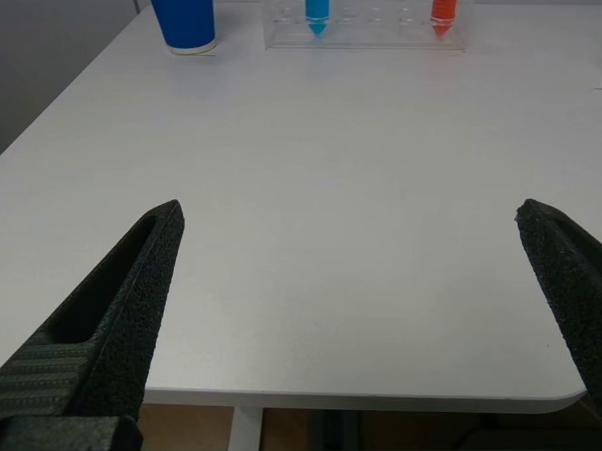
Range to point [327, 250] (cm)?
28.0 centimetres.
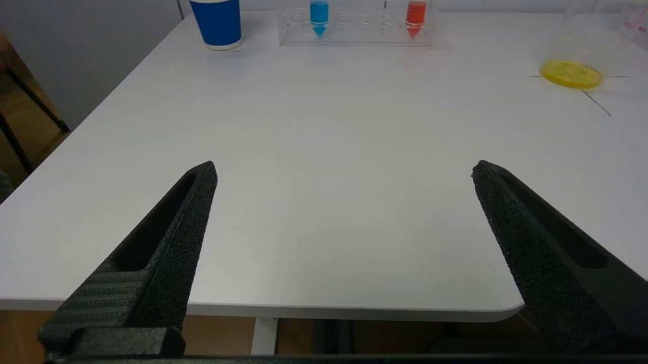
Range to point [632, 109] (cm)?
38.1 centimetres.
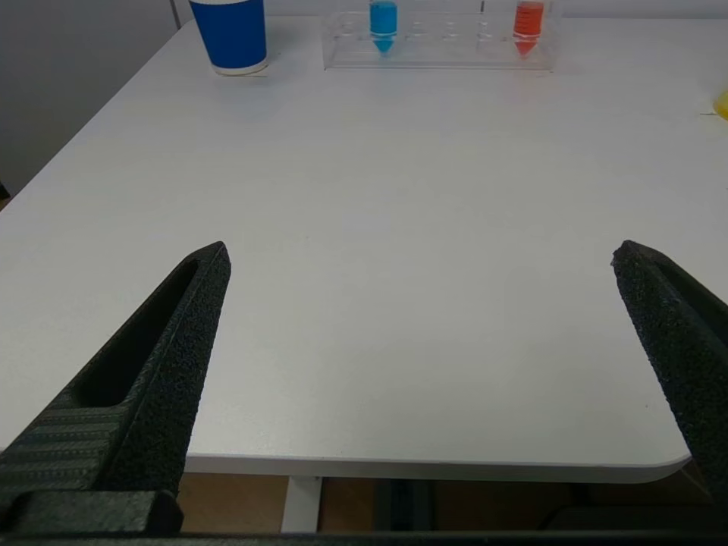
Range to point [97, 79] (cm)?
77.4 centimetres.
